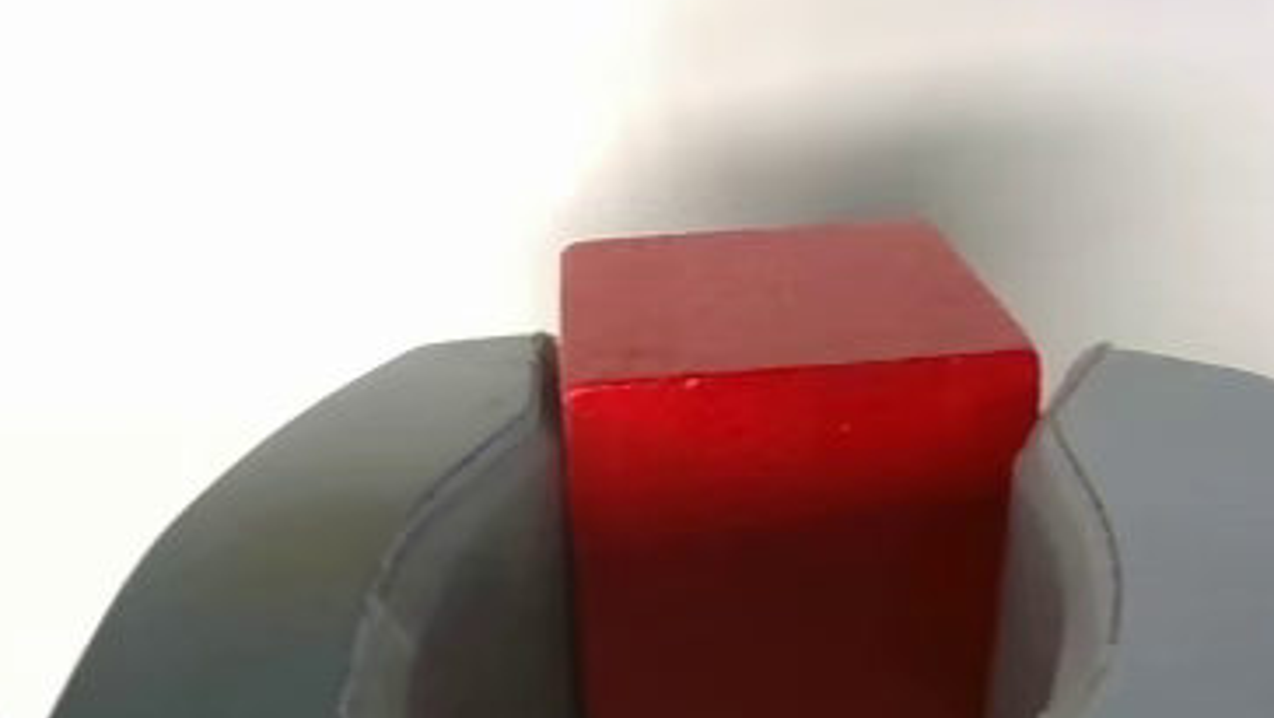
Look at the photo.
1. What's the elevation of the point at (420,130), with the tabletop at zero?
0.000 meters
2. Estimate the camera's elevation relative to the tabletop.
0.281 meters
